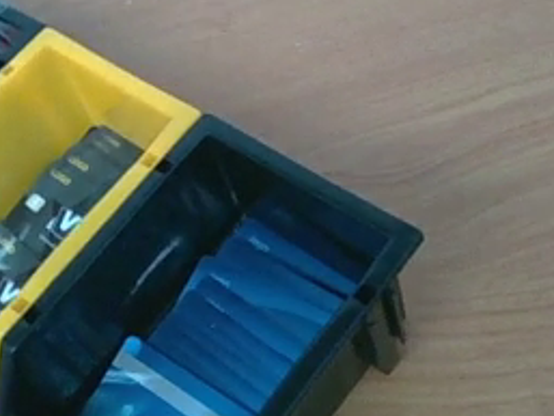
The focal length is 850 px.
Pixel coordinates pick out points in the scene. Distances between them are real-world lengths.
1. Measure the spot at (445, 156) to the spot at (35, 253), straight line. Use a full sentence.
The spot at (445, 156) and the spot at (35, 253) are 228 mm apart.
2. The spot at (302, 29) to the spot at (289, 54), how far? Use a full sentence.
The spot at (302, 29) and the spot at (289, 54) are 22 mm apart.
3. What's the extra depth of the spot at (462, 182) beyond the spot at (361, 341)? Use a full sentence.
The extra depth of the spot at (462, 182) over the spot at (361, 341) is 77 mm.
